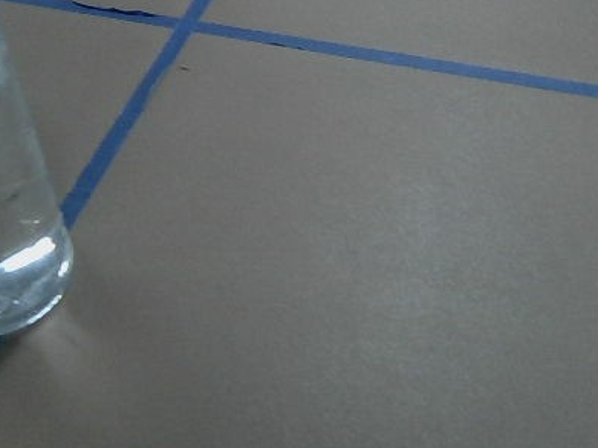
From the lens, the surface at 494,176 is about 31.6 centimeters away.
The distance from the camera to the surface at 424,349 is 25.9 centimeters.
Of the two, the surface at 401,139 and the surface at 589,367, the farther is the surface at 401,139.
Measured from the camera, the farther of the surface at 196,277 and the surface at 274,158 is the surface at 274,158.
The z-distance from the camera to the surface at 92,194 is 30.0 centimeters.
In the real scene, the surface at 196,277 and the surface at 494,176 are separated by 14.0 centimeters, point to point.
